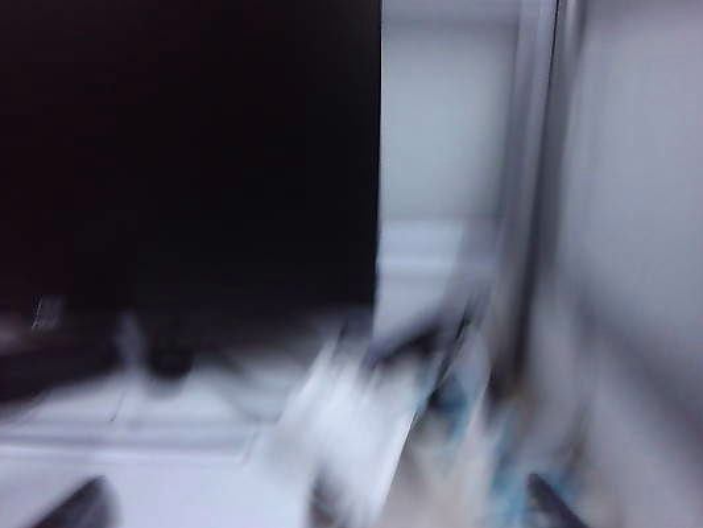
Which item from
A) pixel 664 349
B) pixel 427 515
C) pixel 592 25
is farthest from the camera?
pixel 592 25

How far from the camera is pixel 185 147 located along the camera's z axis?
0.465m

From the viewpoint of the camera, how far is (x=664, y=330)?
407 millimetres

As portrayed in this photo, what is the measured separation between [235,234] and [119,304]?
0.379 ft

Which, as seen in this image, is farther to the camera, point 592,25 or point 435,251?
point 435,251

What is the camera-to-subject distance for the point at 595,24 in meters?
0.544

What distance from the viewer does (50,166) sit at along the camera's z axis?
0.472 metres

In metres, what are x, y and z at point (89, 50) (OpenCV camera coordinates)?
(-0.192, -0.156, 0.446)

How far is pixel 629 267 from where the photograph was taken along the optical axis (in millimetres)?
462

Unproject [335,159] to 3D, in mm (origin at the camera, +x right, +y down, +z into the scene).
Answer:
(-12, -82, 466)

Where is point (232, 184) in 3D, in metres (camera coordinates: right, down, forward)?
(-0.093, -0.063, 0.472)

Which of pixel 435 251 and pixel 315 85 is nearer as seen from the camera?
pixel 315 85

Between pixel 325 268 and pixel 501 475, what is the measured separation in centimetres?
22.5

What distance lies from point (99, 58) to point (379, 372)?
397mm

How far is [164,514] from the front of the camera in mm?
432

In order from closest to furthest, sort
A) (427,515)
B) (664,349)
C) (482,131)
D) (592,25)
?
(664,349)
(427,515)
(592,25)
(482,131)

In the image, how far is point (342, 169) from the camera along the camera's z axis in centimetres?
46.8

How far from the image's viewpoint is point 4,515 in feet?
1.396

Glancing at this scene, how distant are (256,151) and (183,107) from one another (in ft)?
0.202

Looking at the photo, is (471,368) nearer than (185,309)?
No

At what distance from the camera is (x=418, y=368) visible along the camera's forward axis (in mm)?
662

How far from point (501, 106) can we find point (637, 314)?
0.287 metres

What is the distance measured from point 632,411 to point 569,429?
0.372 feet
